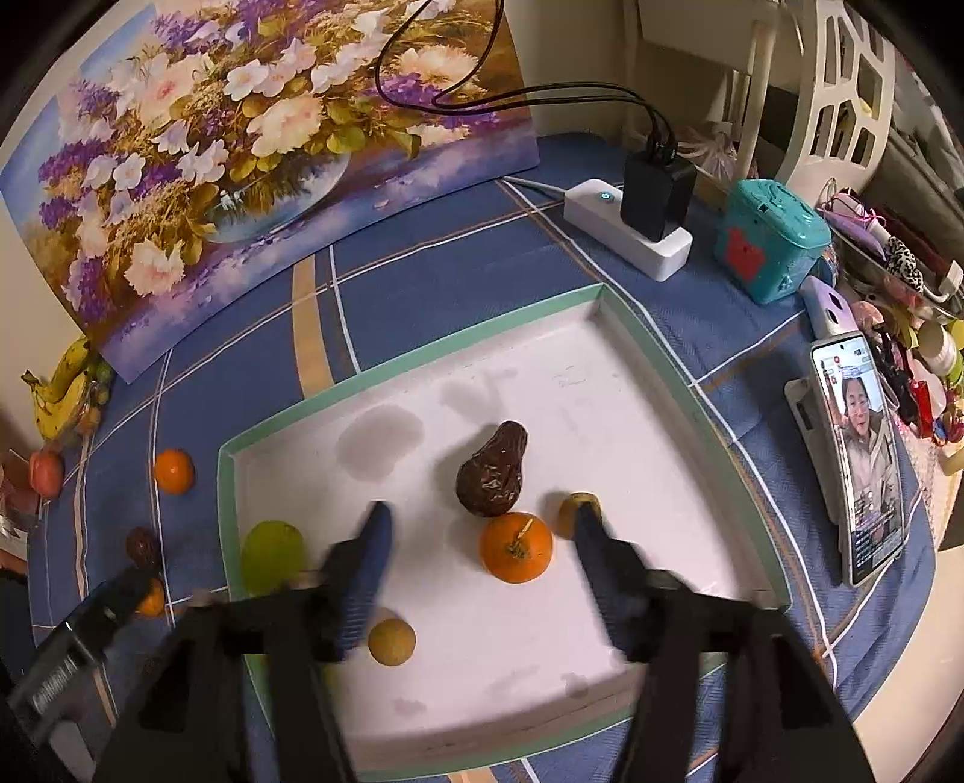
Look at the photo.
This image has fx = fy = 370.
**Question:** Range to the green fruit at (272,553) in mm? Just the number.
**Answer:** 171

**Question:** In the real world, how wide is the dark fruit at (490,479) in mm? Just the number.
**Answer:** 30

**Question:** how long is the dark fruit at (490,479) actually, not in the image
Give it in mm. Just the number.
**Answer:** 46

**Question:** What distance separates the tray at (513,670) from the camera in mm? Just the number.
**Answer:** 158

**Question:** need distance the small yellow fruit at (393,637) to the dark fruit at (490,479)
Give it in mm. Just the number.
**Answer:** 95

